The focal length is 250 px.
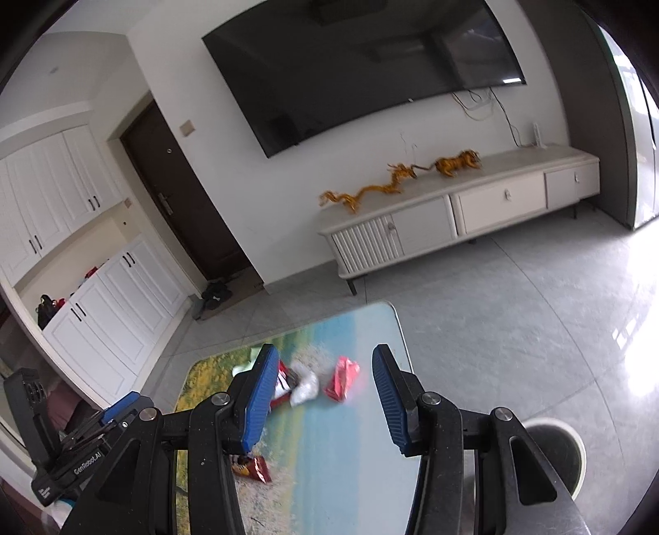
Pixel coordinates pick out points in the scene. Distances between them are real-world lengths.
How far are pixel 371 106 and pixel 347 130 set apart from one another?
18.0cm

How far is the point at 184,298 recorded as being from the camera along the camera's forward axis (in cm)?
229.4

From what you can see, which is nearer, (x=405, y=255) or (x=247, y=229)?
(x=405, y=255)

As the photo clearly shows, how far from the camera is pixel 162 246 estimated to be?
6.700 ft

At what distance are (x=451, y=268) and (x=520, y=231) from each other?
539 millimetres

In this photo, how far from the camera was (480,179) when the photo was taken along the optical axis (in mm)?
934

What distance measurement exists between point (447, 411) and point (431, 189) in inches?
45.82

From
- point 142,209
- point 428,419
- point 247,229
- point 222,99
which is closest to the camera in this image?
point 428,419

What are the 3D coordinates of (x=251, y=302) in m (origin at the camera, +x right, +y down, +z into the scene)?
(-0.547, 0.118, 1.826)

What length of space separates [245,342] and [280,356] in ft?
3.396

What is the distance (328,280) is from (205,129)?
120.0 centimetres

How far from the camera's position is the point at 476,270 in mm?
1084

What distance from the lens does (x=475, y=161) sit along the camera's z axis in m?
1.003

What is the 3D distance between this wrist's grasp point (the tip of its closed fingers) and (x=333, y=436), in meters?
0.277

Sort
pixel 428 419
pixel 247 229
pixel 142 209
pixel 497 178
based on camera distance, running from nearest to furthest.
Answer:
pixel 428 419
pixel 497 178
pixel 247 229
pixel 142 209

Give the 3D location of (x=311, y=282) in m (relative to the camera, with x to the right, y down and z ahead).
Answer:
(-0.090, -0.028, 1.659)

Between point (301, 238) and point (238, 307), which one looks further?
point (238, 307)

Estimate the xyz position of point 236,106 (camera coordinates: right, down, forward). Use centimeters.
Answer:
(-48.0, -96.6, 104.7)

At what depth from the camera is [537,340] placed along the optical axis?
2.193ft

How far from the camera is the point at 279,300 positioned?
1669 mm

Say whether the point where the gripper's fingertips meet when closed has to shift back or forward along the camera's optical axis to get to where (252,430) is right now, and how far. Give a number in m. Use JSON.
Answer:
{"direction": "back", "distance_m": 0.053}

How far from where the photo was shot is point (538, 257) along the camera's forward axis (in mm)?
927

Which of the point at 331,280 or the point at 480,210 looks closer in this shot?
the point at 480,210

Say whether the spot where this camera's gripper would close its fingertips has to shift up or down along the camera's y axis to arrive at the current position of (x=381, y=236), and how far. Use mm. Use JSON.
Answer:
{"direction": "up", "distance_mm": 270}

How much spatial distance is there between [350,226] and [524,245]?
0.949 meters

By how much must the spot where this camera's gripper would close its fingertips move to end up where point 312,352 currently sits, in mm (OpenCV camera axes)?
(-27, 95, 366)

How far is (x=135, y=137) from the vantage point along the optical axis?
160.7cm
